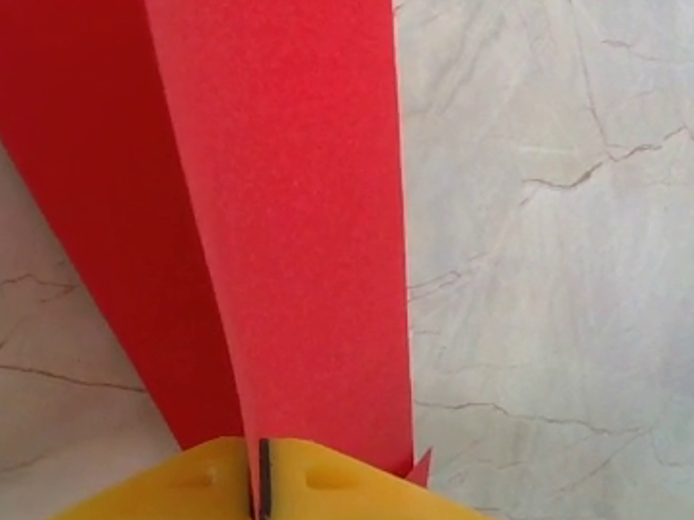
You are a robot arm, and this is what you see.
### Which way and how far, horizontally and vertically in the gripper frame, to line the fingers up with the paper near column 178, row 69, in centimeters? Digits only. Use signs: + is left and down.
[1.2, -4.0]

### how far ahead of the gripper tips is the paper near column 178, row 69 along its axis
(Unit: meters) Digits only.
0.038

